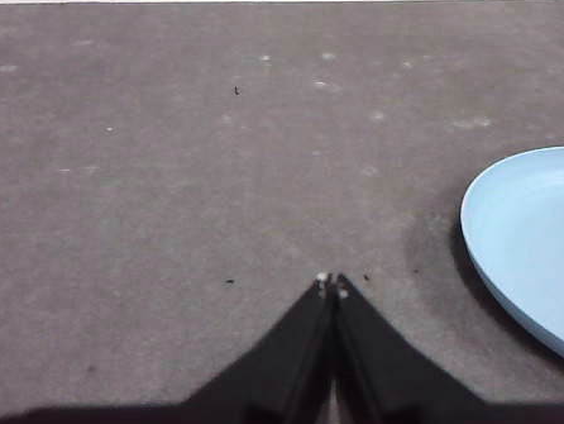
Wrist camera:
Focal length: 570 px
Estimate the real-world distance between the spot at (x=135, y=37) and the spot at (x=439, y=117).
That's roughly 34.6 centimeters.
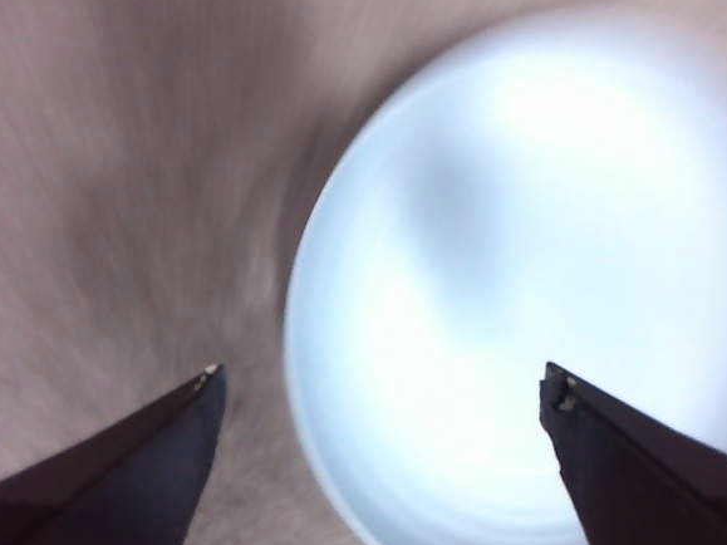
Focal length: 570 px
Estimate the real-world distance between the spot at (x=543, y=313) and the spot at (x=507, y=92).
That's roughly 8.2 centimeters.
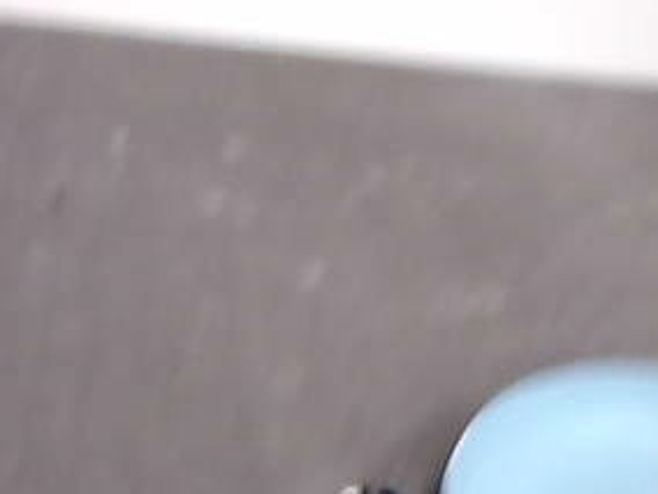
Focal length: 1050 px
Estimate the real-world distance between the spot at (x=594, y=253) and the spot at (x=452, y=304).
That's roughly 11.4 centimeters.
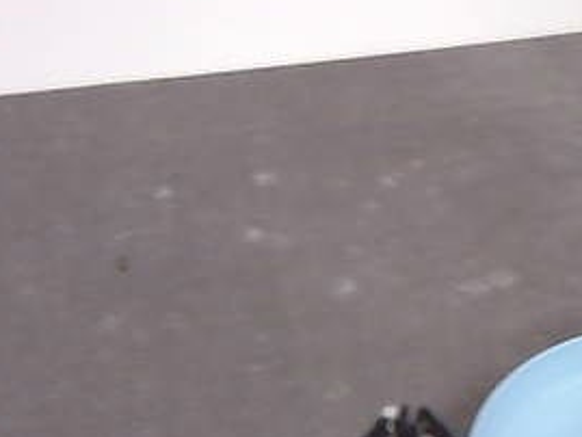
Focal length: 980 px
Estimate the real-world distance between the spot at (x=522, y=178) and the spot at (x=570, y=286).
That's roughly 12.8 centimeters.
